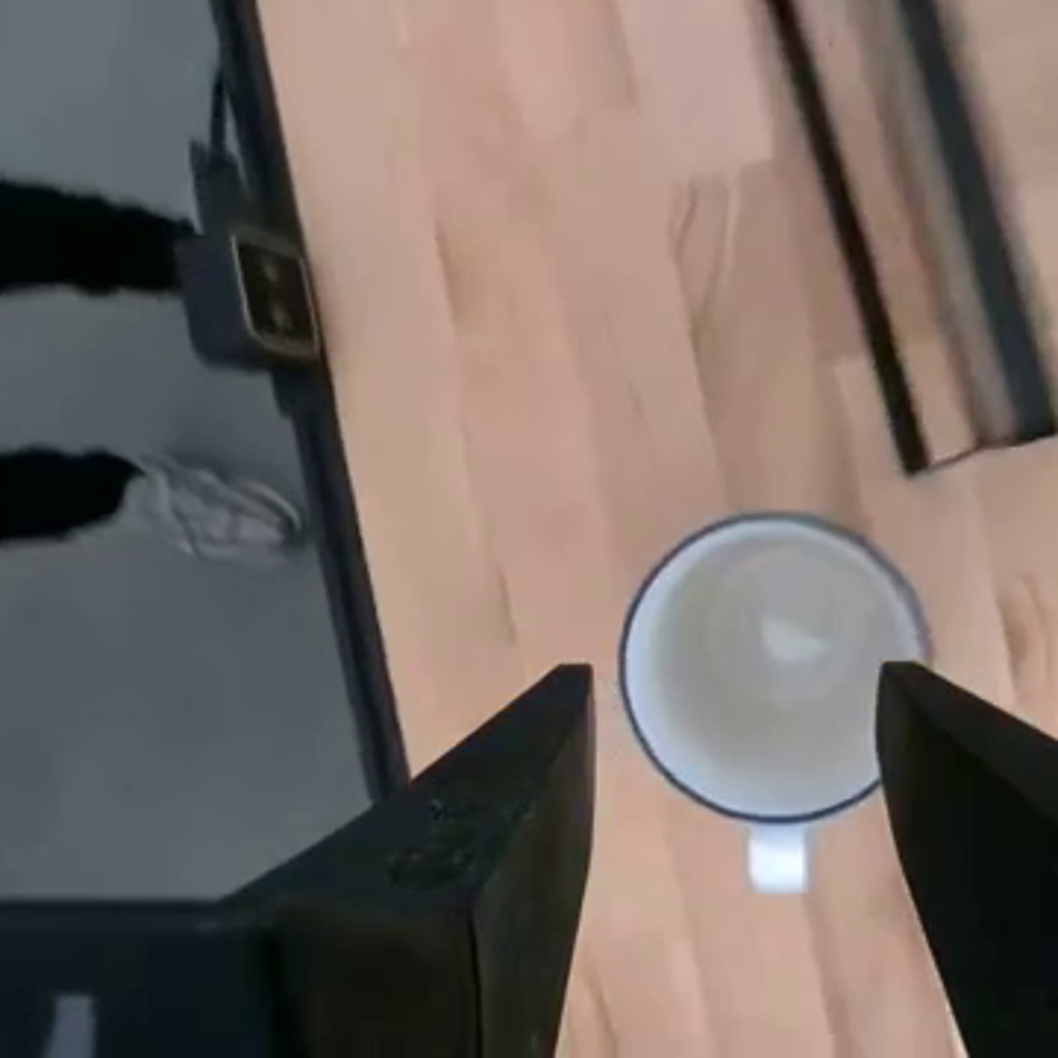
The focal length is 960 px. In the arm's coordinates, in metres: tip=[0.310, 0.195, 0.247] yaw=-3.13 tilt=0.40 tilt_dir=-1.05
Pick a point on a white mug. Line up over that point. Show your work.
White mug: pixel (771, 618)
Going straight down, the gripper lands at: (808, 592)
Gap right in the picture ≈ -0.010 m
Gap up in the picture ≈ -0.008 m
Picture right, in the arm's axes = (cos(yaw), sin(yaw)) = (cos(-3.13), sin(-3.13)) = (-1.000, -0.012)
Picture up, in the arm's axes = (-sin(yaw), cos(yaw)) = (0.012, -1.000)
Move = gap right × picture right + gap up × picture up = -0.010 × (-1.000, -0.012) + (-0.008) × (0.012, -1.000) = (0.010, 0.008) m
Goal = tip + move = (0.310, 0.195) + (0.010, 0.008) = (0.320, 0.203) m
Distance to move = √(0.010² + 0.008²) = 0.013 m
Lined up to begin with (within 0.02 m)? 0.013 < 0.02, so yes
